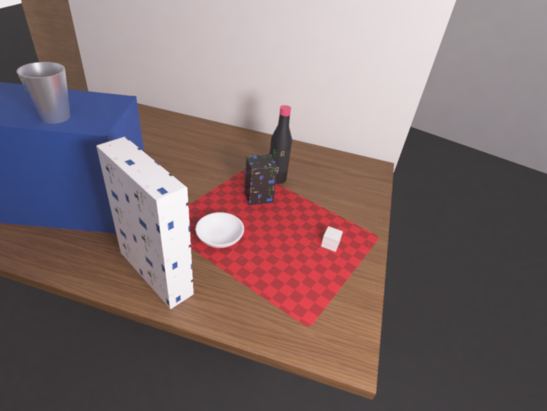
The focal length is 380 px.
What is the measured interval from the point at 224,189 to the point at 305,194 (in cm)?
23.4

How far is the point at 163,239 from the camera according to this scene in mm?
649

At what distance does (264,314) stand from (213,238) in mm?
242

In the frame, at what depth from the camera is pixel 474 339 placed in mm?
1737

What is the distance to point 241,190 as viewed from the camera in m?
1.094

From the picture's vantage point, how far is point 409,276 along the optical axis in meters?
1.994

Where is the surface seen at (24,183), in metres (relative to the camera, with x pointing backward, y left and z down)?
(-0.830, 0.542, -0.048)

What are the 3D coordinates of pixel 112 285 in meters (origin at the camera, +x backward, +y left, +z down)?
(-0.803, 0.339, 0.169)

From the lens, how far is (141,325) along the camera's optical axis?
163.0 cm

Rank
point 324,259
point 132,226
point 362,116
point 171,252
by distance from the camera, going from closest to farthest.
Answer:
point 171,252 < point 132,226 < point 324,259 < point 362,116

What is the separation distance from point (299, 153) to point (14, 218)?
2.700 feet

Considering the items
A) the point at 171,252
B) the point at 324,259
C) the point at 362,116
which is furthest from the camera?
the point at 362,116

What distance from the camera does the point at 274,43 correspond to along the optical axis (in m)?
1.182

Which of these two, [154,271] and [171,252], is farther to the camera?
[154,271]

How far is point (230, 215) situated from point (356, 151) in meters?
0.576

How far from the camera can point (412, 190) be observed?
259.7 cm

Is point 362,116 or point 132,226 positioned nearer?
point 132,226

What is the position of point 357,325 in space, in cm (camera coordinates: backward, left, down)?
(-78.6, -17.4, 24.8)

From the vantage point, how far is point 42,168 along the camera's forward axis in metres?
0.803

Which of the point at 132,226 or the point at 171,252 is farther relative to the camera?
the point at 132,226

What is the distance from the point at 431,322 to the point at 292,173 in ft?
3.659

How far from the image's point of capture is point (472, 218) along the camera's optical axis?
2.428 metres

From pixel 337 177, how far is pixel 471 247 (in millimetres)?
1433
